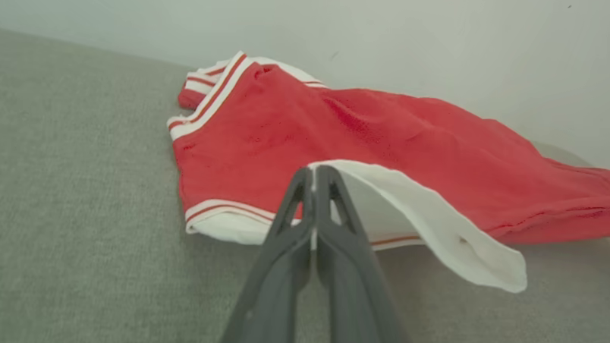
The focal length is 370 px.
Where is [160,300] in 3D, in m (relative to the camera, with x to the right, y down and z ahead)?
(-0.065, 0.058, 0.166)

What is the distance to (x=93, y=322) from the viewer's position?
150 mm

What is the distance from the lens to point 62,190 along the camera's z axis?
190 millimetres

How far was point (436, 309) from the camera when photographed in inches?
8.65

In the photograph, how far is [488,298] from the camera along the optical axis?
0.795ft

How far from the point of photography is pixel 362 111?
336mm

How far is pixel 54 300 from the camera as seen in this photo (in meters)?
0.15

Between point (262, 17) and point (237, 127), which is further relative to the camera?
point (262, 17)

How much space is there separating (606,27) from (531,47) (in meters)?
0.16

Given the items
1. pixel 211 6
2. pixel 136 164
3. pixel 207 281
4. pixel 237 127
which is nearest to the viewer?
pixel 207 281

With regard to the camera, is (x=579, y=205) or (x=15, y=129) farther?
(x=579, y=205)

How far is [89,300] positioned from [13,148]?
0.11m

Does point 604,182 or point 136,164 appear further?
point 604,182

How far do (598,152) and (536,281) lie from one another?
2.885 ft

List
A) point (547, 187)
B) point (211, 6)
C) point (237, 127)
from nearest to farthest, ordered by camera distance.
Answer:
point (237, 127), point (547, 187), point (211, 6)

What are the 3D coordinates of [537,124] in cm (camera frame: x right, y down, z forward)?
(50.9, -10.5, 79.0)

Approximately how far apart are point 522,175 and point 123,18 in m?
0.49

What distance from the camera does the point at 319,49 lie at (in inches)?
21.91

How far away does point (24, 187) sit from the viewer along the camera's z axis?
184 millimetres

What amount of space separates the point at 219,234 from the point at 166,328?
0.163 ft

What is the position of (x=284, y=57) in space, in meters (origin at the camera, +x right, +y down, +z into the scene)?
(-0.030, -0.172, 0.548)

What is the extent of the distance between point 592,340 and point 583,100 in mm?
715

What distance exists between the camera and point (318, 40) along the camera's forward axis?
54.6cm
